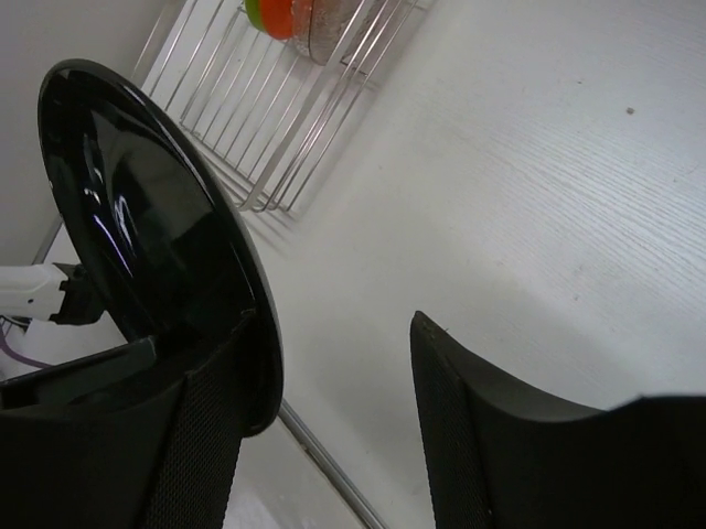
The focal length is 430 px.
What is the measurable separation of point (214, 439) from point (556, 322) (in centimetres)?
38.5

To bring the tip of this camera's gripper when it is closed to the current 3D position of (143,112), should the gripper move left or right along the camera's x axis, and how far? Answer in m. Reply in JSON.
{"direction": "left", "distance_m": 0.055}

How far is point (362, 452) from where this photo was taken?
495 millimetres

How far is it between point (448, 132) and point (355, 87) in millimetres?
148

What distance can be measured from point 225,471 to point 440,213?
409mm

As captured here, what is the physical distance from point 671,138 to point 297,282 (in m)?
0.423

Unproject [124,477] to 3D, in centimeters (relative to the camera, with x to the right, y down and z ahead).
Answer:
(-3.3, 3.0, 6.2)

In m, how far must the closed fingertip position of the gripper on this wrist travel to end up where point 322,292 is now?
0.397

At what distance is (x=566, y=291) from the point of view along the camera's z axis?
1.342 feet

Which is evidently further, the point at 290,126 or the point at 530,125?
the point at 290,126

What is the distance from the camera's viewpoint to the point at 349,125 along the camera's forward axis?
0.551m

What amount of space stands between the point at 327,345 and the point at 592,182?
33.8 centimetres

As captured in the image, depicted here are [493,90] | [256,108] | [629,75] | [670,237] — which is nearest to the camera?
[670,237]

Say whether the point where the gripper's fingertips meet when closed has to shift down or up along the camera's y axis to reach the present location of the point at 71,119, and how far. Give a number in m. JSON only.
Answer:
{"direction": "up", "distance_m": 0.076}

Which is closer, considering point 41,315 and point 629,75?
point 629,75

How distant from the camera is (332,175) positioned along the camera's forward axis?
556mm

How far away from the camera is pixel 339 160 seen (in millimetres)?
553

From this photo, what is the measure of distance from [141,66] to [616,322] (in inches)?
33.75

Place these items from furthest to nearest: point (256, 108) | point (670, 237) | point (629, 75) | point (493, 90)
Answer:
point (256, 108)
point (493, 90)
point (629, 75)
point (670, 237)

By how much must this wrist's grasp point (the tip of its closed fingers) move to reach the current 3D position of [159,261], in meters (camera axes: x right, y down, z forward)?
(-0.080, -0.021, 0.042)

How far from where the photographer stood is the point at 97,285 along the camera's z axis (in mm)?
217

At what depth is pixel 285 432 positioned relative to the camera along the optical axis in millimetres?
545

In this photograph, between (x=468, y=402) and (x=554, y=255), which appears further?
(x=554, y=255)

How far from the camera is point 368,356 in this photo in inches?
19.82

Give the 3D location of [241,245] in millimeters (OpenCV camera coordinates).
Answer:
(-33, -8, 126)

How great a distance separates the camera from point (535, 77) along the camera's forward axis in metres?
0.443

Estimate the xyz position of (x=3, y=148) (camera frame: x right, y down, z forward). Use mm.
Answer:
(-602, -212, 736)
